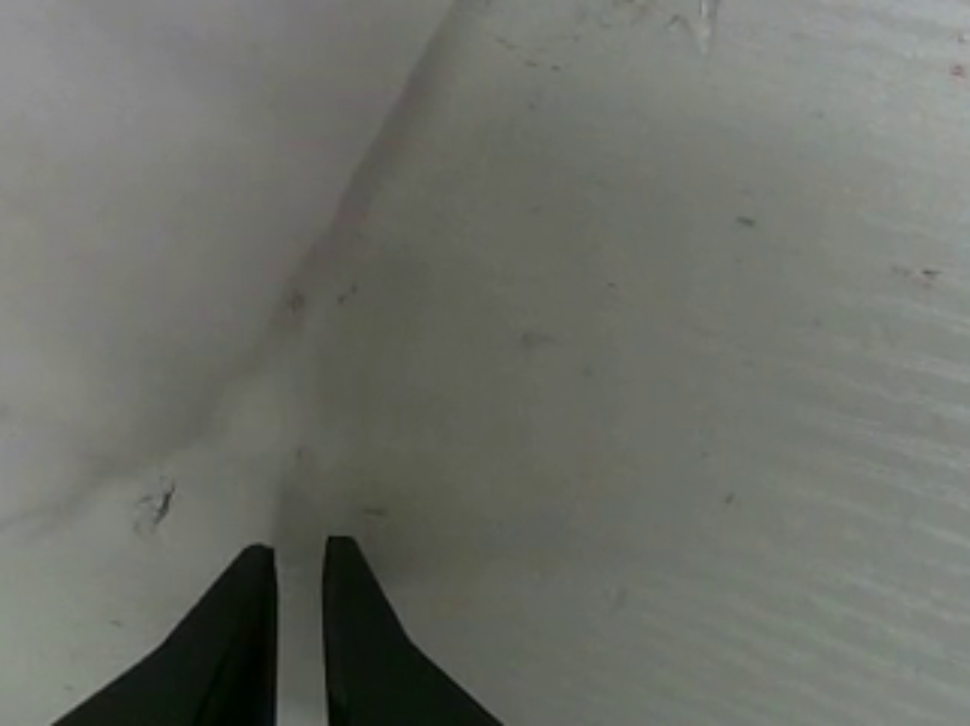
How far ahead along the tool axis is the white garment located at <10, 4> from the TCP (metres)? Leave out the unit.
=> 0.054
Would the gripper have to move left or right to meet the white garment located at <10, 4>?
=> left
